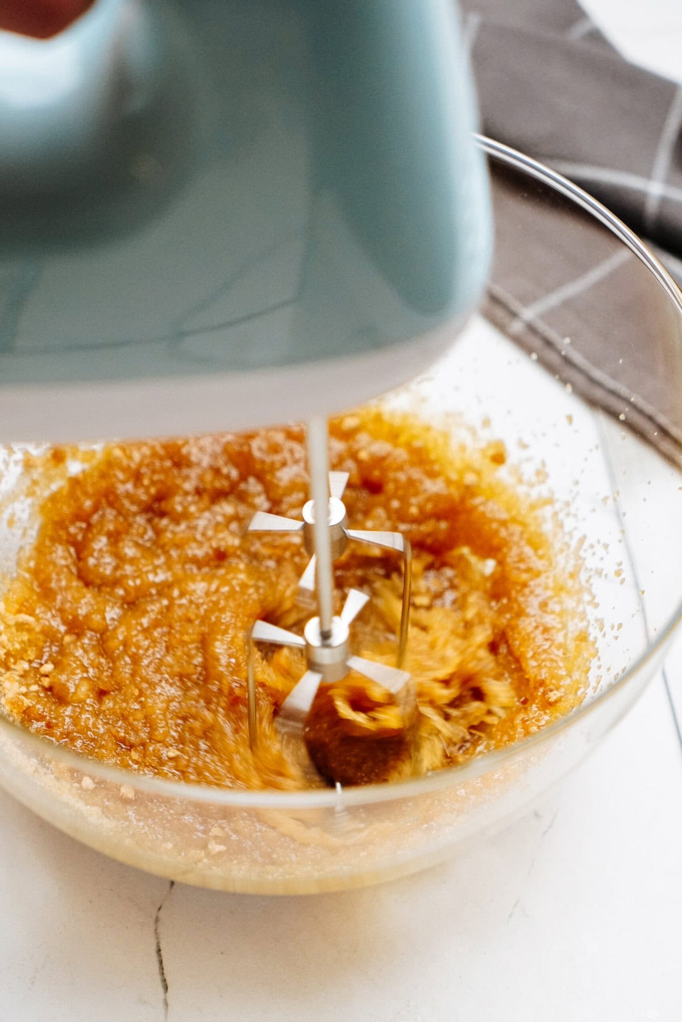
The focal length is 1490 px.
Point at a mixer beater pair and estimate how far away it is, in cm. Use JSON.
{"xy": [321, 582], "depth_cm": 41.5}
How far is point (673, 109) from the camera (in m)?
0.615
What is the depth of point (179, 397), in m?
0.292
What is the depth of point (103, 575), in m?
0.497
